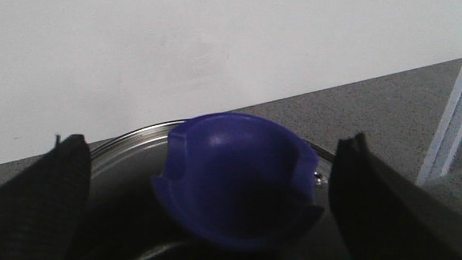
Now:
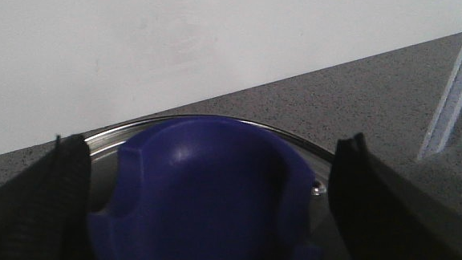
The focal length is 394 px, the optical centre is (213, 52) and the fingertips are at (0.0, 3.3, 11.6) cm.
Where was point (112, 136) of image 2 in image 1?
[140, 136]
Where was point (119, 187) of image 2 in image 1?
[170, 160]
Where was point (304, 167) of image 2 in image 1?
[311, 153]
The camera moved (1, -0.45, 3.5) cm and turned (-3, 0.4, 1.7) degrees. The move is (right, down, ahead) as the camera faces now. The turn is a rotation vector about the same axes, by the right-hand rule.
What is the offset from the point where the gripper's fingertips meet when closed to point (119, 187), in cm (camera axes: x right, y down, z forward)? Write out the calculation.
In image 1: (170, 160)
Lens distortion: small
With the camera's turn undone = (170, 160) rotated by (3, -0.4, -1.7) degrees = (171, 139)
Disparity in x = 171 - 119 = 52 px
Pixels from centre = 171 - 213 = -42 px
Depth = (focal length * move right - pixels from centre * move ahead) / disparity = (394 * 1 - (-42) * 3.5) / 52 = (394 - (-147)) / 52 = 541 / 52 = 10.4 cm
Right of the camera = (x - centre x) * depth / focal length = (119 - 213) * 10.4 / 394 = -2.5 cm
Down from the camera = (y - centre y) * depth / focal length = (187 - 52) * 10.4 / 394 = 3.6 cm
From the fingertips = (right, down, depth) - fingertips = (-2.5, 3.6, 10.4) - (0.0, 3.3, 11.6) = (-2.5, 0.3, -1.2) cm
Between the fingers? maybe
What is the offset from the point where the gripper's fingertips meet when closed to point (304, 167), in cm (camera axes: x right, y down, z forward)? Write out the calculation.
In image 1: (311, 153)
Lens distortion: small
With the camera's turn undone = (311, 153) rotated by (3, -0.4, -1.7) degrees = (310, 128)
Disparity in y = 128 - 167 = -39 px
Pixels from centre = 128 - 52 = 76 px
Depth = (focal length * move down - pixels from centre * move ahead) / disparity = (394 * (-0.45) - 76 * 3.5) / (-39) = (-177.3 - 266) / (-39) = -443.3 / (-39) = 11.4 cm
Right of the camera = (x - centre x) * depth / focal length = (304 - 213) * 11.4 / 394 = 2.6 cm
Down from the camera = (y - centre y) * depth / focal length = (167 - 52) * 11.4 / 394 = 3.3 cm
From the fingertips = (right, down, depth) - fingertips = (2.6, 3.3, 11.4) - (0.0, 3.3, 11.6) = (2.6, 0.0, -0.2) cm
Between the fingers? maybe
